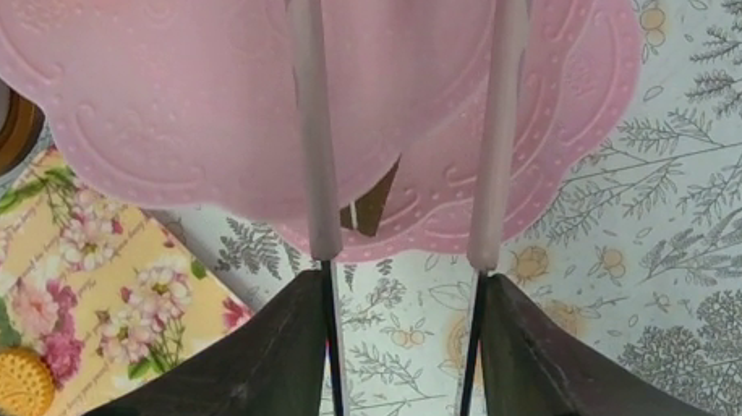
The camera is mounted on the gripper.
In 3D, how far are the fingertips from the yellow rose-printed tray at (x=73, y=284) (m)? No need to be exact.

roughly 0.35 m

